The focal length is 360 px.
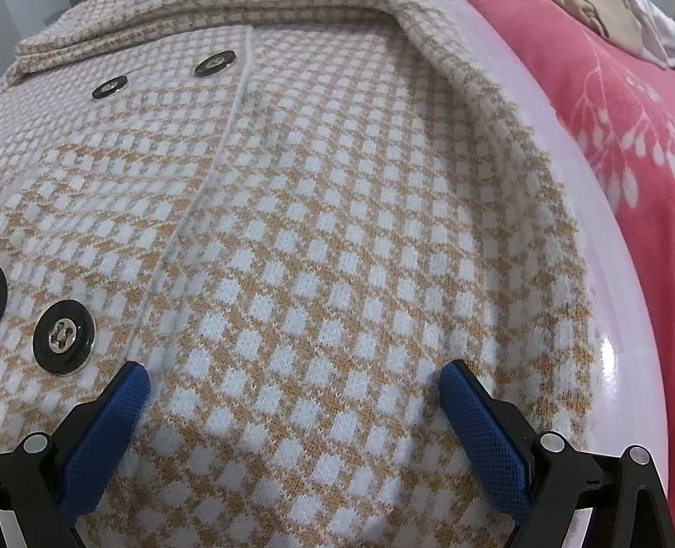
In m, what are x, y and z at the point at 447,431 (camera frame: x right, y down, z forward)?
(0.035, 0.048, 0.100)

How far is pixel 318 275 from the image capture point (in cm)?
11.8

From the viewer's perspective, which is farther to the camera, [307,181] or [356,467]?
[307,181]

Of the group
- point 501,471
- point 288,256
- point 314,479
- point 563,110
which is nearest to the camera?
point 501,471

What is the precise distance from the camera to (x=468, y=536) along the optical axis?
0.243 ft

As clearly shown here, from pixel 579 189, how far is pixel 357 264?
0.132m

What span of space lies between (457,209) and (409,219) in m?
0.021

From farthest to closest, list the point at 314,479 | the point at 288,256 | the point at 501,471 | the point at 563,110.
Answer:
1. the point at 563,110
2. the point at 288,256
3. the point at 314,479
4. the point at 501,471

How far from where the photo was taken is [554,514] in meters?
0.048

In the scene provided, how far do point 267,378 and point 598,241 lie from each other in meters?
0.158

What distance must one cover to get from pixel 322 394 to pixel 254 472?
0.102ft

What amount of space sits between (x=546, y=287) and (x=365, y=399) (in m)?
0.068

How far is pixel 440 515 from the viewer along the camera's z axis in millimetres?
84

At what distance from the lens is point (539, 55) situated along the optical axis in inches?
9.60

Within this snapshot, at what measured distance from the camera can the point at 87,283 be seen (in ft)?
0.370

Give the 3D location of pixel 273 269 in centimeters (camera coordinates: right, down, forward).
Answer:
(-2.1, -0.2, 11.6)

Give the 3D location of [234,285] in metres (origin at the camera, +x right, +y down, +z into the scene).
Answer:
(-0.033, 0.004, 0.112)

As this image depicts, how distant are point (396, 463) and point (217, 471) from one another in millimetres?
53

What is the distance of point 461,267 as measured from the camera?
4.96 inches

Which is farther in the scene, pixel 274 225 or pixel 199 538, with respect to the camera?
pixel 274 225

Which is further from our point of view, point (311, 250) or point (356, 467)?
point (311, 250)

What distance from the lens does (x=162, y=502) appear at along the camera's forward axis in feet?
0.269

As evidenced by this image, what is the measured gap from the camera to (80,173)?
0.144 meters
